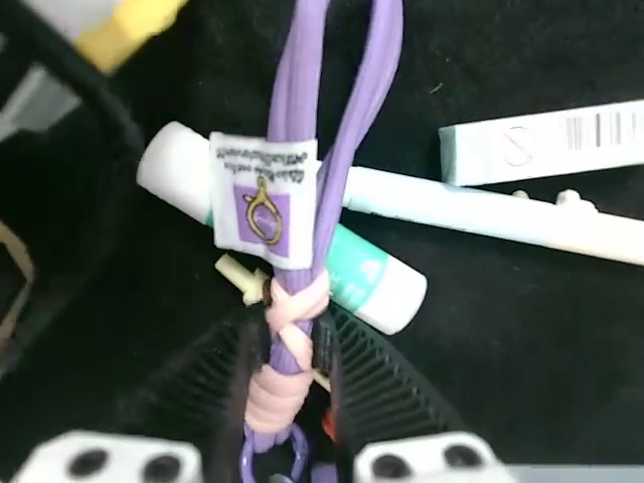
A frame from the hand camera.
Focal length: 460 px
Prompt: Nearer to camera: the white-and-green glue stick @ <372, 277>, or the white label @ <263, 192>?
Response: the white label

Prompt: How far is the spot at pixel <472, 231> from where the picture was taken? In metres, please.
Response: ~0.140 metres

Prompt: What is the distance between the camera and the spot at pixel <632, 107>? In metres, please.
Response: ~0.125 metres

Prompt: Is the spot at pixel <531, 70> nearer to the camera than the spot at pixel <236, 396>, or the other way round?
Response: the spot at pixel <236, 396>

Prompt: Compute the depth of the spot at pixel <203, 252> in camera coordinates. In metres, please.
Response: ~0.148 metres

